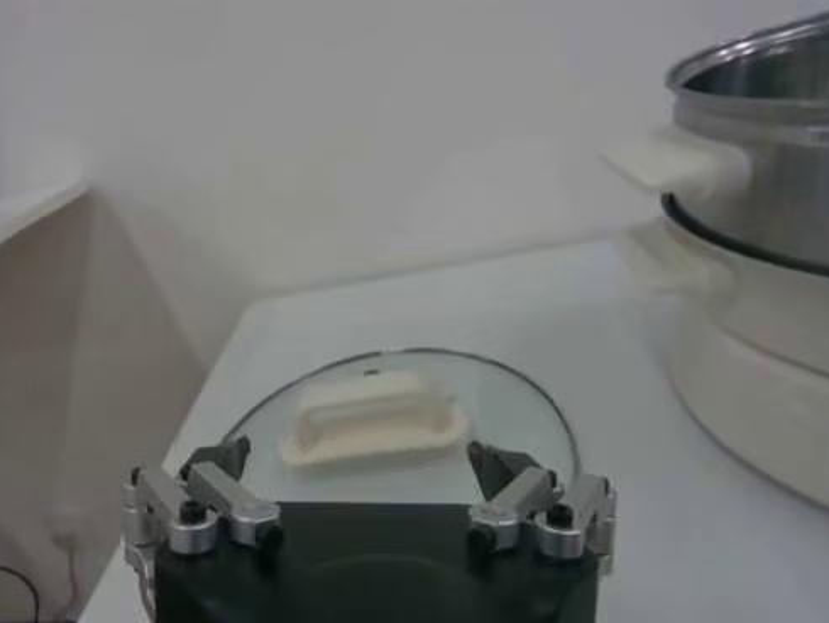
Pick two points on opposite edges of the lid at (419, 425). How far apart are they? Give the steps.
Physical size ≈ 27.2 cm
Endpoints: (237, 425), (567, 425)
Apparent size = 567 − 237 = 330 px
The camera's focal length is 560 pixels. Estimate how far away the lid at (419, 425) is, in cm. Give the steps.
Distance from the camera = focal length × physical size ÷ apparent size = 560 × 27.2 ÷ 330 = 46.2 cm
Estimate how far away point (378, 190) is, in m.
0.661
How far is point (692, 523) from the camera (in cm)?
30.9
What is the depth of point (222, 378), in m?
0.584
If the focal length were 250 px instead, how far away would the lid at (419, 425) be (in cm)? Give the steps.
Distance from the camera = focal length × physical size ÷ apparent size = 250 × 27.2 ÷ 330 = 20.6 cm
